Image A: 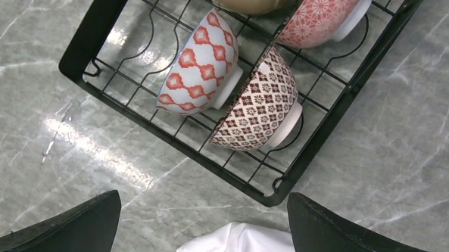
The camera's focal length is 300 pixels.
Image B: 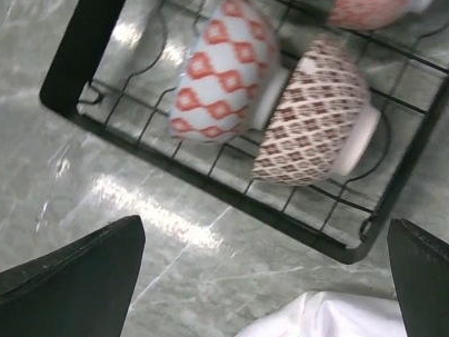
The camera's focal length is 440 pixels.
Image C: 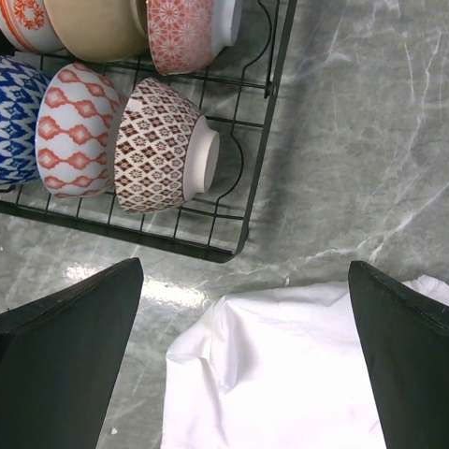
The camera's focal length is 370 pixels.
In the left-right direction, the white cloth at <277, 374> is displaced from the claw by 2.6 centimetres right.
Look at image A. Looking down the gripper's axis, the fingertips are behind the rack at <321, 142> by 13.8 centimetres.
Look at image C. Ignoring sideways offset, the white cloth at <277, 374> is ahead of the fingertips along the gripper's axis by 3.8 centimetres.
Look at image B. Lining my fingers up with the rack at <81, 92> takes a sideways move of 18.5 centimetres left.
